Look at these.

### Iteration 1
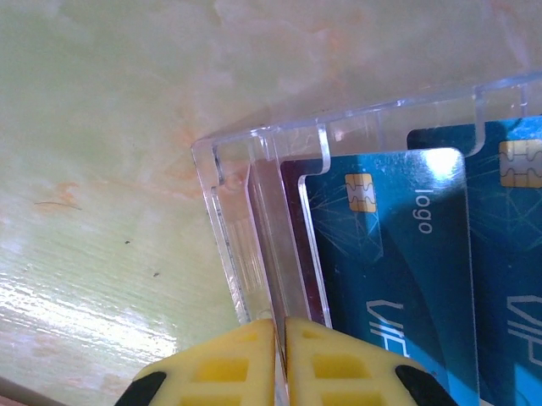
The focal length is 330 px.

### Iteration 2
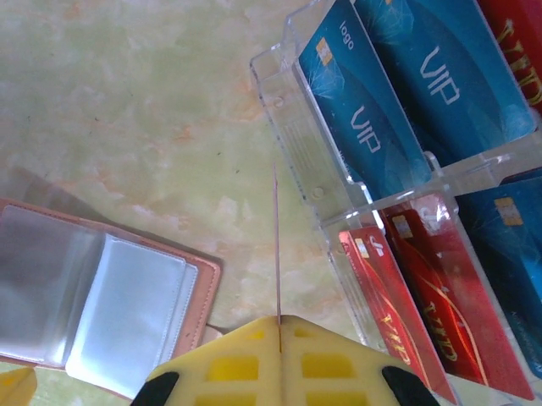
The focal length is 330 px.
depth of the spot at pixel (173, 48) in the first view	4.6 in.
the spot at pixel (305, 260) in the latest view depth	8.0 in.

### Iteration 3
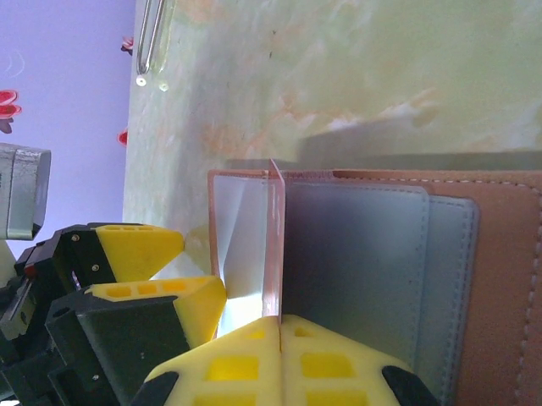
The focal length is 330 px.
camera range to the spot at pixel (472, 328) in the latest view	2.7 in.
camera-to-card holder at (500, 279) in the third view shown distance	2.5 in.
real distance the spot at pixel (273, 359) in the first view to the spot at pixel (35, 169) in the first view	4.0 in.
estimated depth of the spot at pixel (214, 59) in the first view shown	4.7 in.
